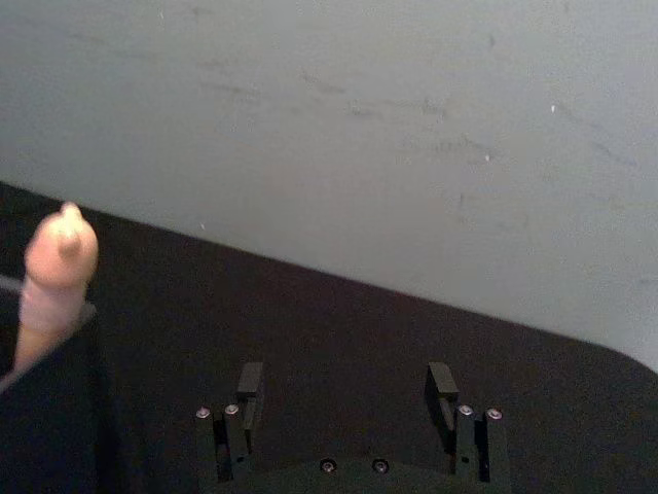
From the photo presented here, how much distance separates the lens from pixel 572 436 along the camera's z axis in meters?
0.300

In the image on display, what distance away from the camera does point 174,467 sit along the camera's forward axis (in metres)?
0.225

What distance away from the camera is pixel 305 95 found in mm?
364

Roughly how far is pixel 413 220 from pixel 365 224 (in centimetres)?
4.8

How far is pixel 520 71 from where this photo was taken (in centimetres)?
32.5

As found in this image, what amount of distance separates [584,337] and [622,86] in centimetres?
24.4

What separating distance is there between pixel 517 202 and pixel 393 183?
0.115 metres

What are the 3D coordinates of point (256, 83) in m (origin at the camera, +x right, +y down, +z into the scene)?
(-0.064, -0.149, 0.368)

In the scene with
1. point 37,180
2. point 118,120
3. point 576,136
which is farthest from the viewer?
point 37,180

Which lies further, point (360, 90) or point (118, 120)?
point (118, 120)

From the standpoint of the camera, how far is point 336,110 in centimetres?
36.5

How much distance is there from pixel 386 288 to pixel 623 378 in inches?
9.12

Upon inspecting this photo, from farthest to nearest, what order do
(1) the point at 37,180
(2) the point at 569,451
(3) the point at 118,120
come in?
(1) the point at 37,180 > (3) the point at 118,120 > (2) the point at 569,451

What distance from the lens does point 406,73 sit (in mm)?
341

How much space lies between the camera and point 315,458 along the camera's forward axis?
0.245m

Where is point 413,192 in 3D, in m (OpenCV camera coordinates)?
(0.082, -0.052, 0.384)

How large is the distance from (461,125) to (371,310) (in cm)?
18.4

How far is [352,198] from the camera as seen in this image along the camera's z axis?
0.397m

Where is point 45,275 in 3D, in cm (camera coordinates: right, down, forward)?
(-7.9, 0.8, 11.3)

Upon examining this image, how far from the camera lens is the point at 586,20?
11.94 inches

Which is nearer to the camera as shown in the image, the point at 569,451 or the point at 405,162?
the point at 569,451

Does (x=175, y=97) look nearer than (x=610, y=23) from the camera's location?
No

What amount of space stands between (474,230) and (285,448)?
10.24 inches
